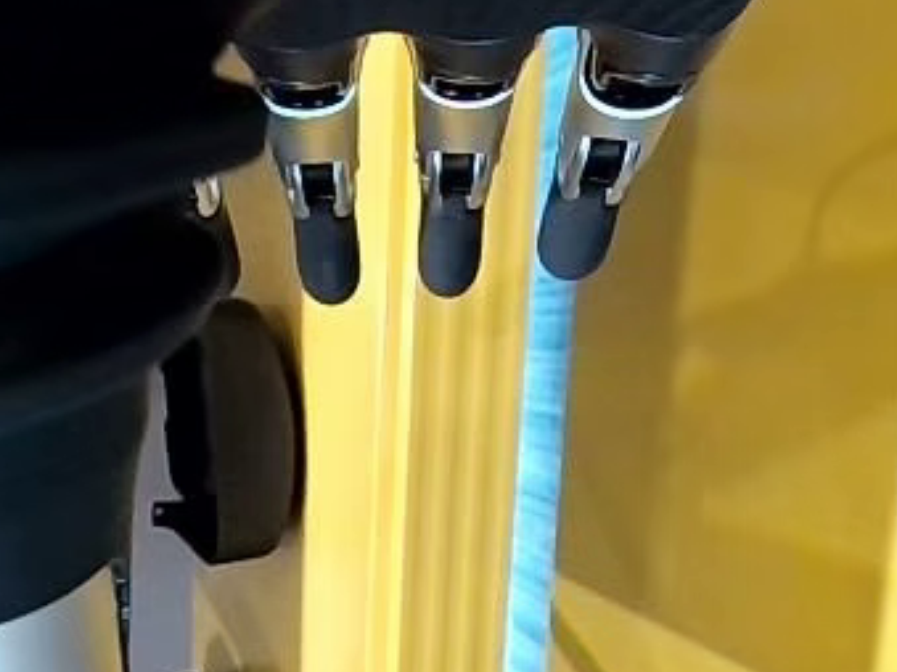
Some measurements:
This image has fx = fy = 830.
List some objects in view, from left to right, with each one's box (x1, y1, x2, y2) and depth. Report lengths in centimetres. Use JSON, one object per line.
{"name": "black plastic part", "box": [418, 196, 484, 299], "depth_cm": 15.7}
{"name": "black plastic part", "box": [537, 183, 619, 280], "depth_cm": 15.0}

